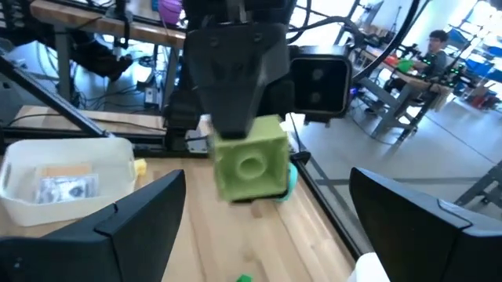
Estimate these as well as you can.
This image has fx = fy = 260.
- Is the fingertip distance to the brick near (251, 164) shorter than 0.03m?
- Yes
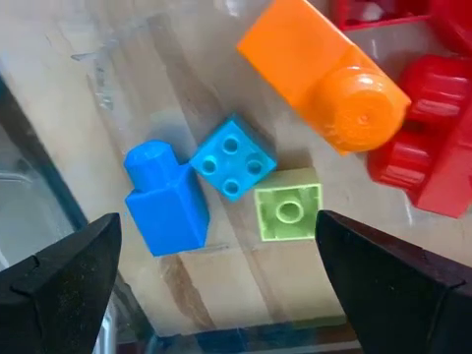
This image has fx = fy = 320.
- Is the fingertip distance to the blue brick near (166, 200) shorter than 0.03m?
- No
